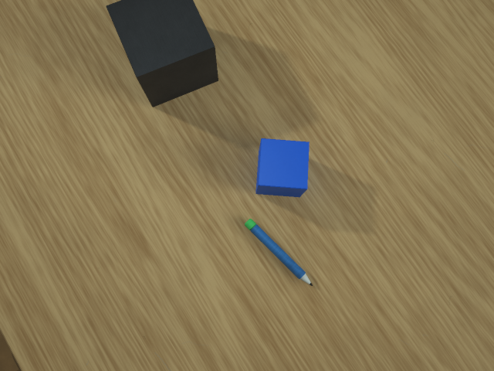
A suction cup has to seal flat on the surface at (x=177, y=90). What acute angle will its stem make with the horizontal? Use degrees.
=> 0
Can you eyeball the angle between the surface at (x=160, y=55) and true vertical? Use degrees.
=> 90
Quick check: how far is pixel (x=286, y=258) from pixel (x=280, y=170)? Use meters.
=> 0.08
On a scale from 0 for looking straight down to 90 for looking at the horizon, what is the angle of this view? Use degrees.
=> 11
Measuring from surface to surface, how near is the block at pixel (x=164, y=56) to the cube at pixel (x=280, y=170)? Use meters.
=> 0.09
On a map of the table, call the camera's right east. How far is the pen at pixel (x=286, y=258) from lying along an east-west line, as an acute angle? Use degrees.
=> 45
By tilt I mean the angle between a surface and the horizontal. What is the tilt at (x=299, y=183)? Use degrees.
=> 1
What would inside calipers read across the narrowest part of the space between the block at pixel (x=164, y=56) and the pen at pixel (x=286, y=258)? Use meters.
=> 0.14
